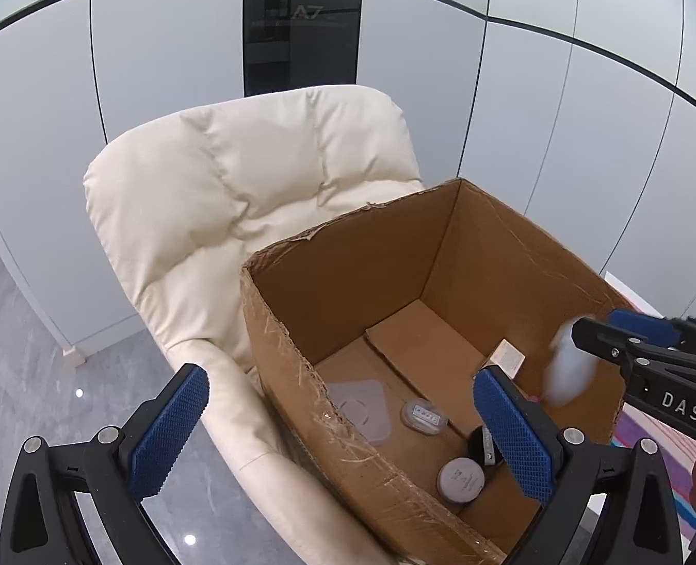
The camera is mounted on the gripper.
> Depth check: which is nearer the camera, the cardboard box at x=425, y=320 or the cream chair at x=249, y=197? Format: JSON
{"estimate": "cream chair"}
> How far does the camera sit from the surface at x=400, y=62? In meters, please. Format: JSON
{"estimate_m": 0.903}
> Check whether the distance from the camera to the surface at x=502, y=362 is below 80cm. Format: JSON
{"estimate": true}
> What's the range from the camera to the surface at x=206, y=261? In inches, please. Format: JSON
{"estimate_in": 13.5}
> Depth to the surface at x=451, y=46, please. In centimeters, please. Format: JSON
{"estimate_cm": 97.5}
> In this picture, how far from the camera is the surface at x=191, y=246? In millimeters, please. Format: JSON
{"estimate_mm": 324}
